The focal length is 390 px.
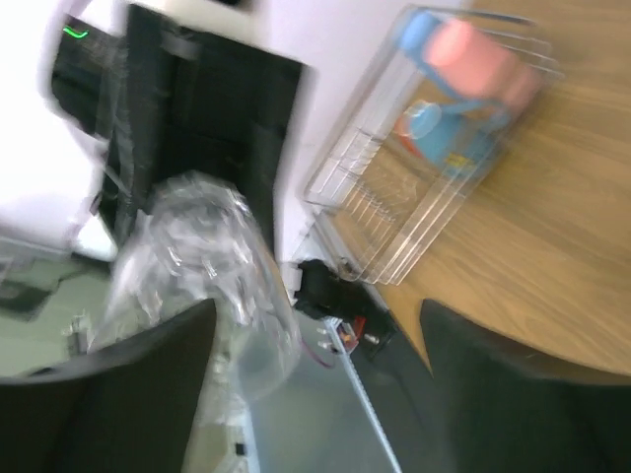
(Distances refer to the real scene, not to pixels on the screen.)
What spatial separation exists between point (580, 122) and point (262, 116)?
44.7 cm

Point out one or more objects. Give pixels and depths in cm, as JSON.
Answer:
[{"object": "blue-grey mug", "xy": [455, 148], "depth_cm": 48.9}, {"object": "pink tumbler", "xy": [478, 54], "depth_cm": 46.0}, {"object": "light-blue tumbler", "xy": [419, 28], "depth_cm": 54.8}, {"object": "orange mug", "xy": [412, 123], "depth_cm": 52.4}, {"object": "dish rack", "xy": [380, 241], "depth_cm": 71.9}]

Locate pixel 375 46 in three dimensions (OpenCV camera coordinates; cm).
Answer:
(11.1, -38.8, 77.2)

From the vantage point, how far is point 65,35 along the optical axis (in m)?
0.240

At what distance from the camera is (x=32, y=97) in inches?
25.73

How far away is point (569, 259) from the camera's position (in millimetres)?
428

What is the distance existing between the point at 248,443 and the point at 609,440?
37.87 inches

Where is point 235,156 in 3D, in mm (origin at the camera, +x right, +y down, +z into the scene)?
(-48, -47, 217)

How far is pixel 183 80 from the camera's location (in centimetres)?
19.5

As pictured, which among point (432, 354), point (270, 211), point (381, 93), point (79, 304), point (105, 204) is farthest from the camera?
point (79, 304)

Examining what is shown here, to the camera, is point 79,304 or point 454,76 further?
point 79,304

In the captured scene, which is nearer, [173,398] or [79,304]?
[173,398]

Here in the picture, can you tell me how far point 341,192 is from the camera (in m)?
0.845

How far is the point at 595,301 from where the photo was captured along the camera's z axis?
0.393 meters

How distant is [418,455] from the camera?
505 mm

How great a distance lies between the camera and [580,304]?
1.328ft

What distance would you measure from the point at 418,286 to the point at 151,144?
508 millimetres

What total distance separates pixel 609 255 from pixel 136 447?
0.465m
